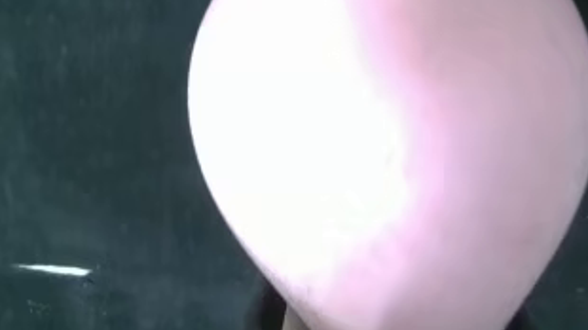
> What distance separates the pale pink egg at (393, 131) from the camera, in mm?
73mm or so.
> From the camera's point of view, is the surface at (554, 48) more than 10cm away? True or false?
False.
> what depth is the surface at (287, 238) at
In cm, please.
The camera is 8.1cm from the surface at (287, 238).
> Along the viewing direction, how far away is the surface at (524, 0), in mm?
That's 78mm.
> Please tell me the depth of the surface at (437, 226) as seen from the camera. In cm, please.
That's 7.4cm.
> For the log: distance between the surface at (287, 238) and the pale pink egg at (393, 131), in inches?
roughly 0.8in
